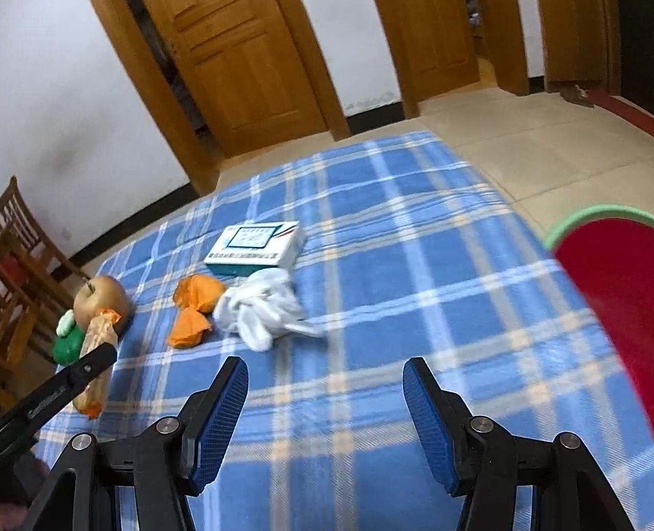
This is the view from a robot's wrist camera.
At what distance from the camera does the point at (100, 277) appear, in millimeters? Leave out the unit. 274
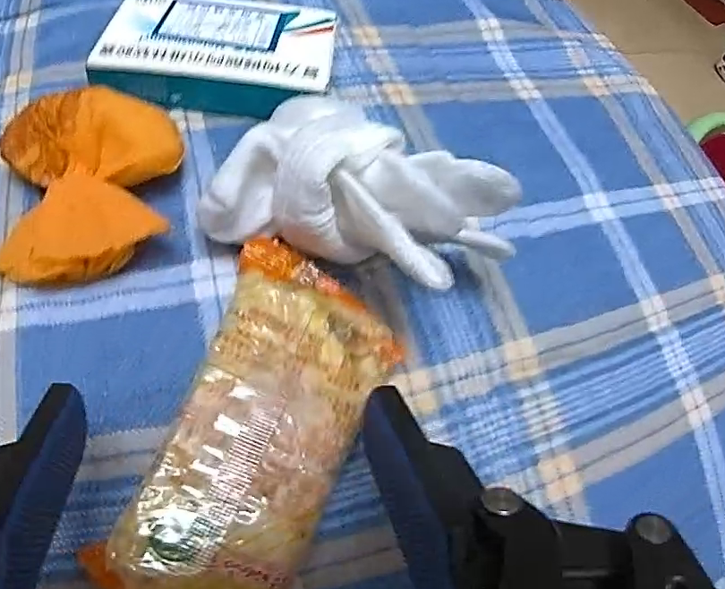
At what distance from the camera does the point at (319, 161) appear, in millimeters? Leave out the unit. 133
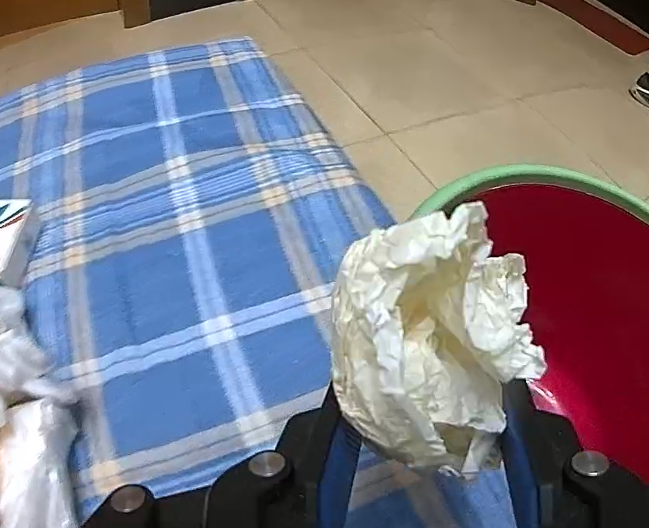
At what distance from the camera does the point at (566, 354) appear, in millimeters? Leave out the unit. 426
